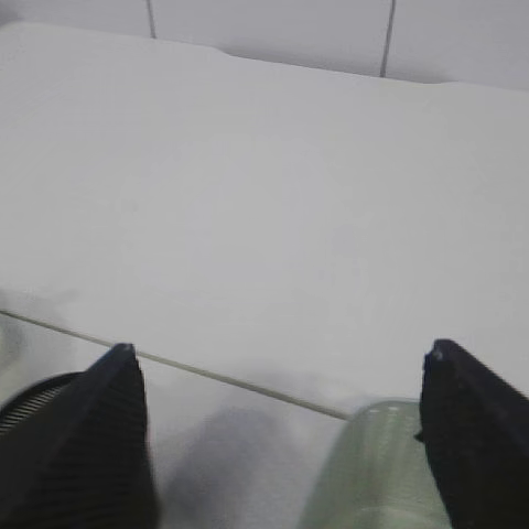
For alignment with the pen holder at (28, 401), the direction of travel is left.
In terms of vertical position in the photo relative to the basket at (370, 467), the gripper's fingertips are further up.
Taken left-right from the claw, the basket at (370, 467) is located 2.3 inches right.
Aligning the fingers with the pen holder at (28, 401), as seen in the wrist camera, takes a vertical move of 4.9 inches down.
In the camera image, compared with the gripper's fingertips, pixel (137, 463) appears lower.
